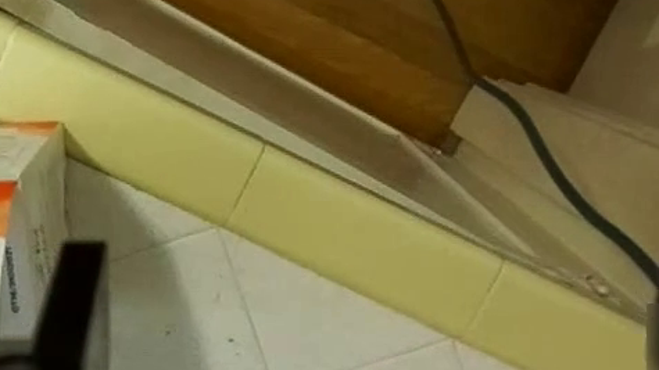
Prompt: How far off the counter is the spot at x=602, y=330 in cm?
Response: Its height is 0.0 cm.

